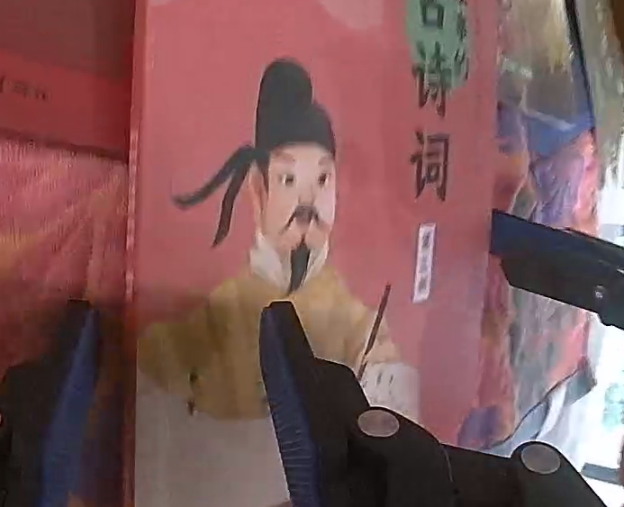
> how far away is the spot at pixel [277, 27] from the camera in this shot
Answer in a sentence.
The z-distance from the camera to the spot at pixel [277, 27] is 127 mm.
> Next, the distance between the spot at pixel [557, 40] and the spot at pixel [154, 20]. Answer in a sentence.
Going straight from the spot at pixel [557, 40] to the spot at pixel [154, 20] covers 266 mm.
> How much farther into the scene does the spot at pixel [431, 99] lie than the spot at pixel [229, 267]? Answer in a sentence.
The camera's distance to the spot at pixel [431, 99] is greater than its distance to the spot at pixel [229, 267] by 51 mm.
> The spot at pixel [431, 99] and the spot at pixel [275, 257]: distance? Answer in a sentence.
The direct distance between the spot at pixel [431, 99] and the spot at pixel [275, 257] works out to 82 mm.
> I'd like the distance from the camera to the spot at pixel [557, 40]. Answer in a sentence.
The camera is separated from the spot at pixel [557, 40] by 287 mm.
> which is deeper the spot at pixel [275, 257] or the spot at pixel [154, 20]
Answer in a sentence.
Comparing the spot at pixel [275, 257] with the spot at pixel [154, 20], the object at greater depth is the spot at pixel [275, 257].
